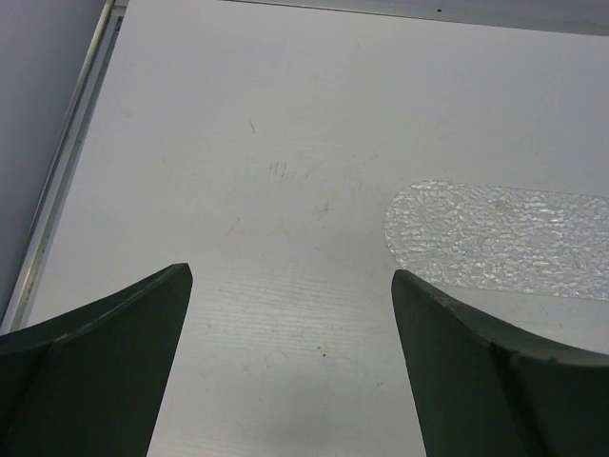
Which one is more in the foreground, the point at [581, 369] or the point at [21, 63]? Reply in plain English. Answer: The point at [581, 369] is in front.
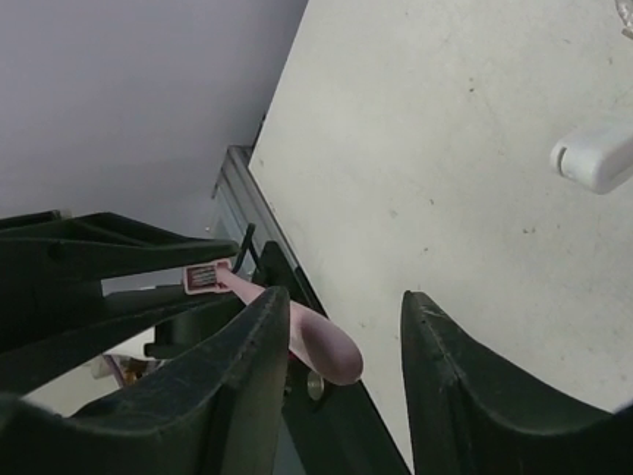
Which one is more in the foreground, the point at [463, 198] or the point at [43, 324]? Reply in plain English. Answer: The point at [43, 324] is in front.
